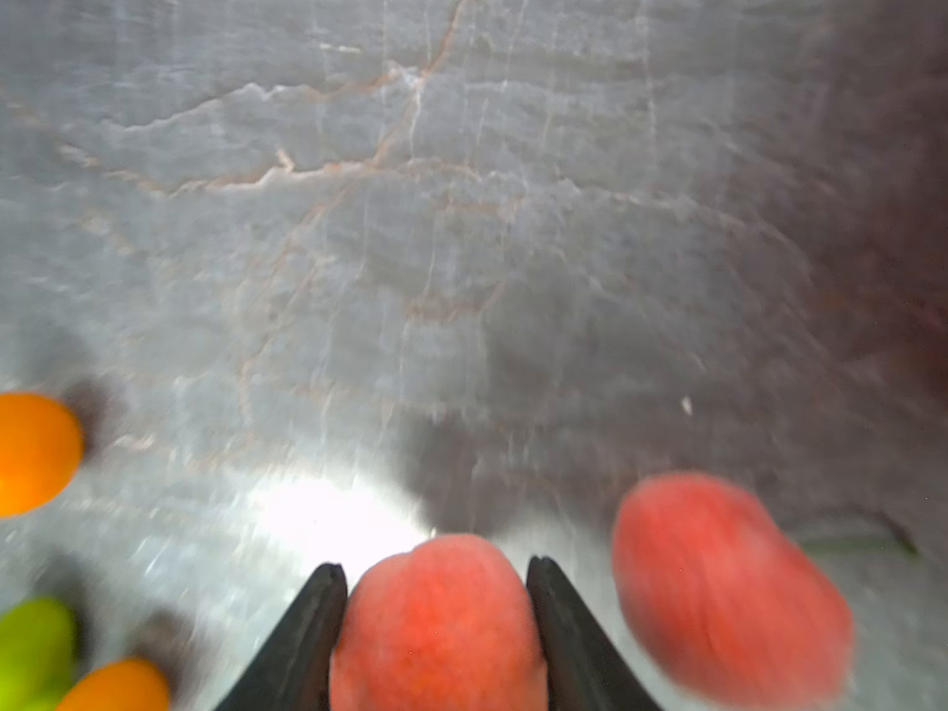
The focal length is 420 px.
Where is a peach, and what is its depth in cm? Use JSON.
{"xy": [441, 647], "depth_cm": 7.0}
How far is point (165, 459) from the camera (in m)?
0.133
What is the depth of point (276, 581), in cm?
13.0
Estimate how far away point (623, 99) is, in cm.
10.0
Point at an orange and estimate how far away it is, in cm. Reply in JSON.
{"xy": [7, 448], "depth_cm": 11.3}
